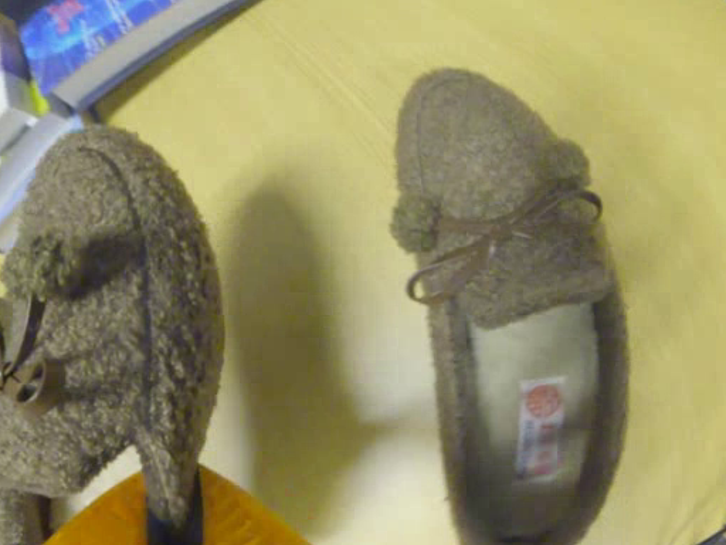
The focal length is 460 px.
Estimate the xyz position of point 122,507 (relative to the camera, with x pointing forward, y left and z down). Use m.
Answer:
(0.096, 0.058, 0.072)

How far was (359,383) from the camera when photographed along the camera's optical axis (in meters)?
0.232

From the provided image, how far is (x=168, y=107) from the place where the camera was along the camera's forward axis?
0.315 metres

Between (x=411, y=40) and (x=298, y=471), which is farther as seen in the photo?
(x=411, y=40)

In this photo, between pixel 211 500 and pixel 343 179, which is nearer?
pixel 211 500

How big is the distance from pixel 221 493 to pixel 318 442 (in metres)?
0.119

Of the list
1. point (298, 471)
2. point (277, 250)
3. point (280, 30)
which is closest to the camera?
point (298, 471)

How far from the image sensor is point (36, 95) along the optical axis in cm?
27.2

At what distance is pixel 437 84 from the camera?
19.8cm

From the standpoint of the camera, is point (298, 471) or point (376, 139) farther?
point (376, 139)

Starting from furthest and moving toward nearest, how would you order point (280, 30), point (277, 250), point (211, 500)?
point (280, 30) > point (277, 250) > point (211, 500)

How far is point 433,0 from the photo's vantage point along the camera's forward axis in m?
0.283

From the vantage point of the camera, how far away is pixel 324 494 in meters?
0.218

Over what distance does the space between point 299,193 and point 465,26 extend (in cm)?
18.1

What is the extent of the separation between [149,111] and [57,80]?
3.13 inches

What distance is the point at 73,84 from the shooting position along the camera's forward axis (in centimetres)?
27.3

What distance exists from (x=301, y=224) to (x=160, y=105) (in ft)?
0.574

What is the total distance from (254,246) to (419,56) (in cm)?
17.9

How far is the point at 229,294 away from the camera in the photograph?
0.260 metres

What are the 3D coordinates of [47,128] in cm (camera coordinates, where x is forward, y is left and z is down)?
(28.0, 22.8, -13.5)

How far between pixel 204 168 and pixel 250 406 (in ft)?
0.587

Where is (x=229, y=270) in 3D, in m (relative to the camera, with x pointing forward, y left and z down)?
(0.265, 0.078, -0.002)

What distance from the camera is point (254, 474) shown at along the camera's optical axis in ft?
0.748
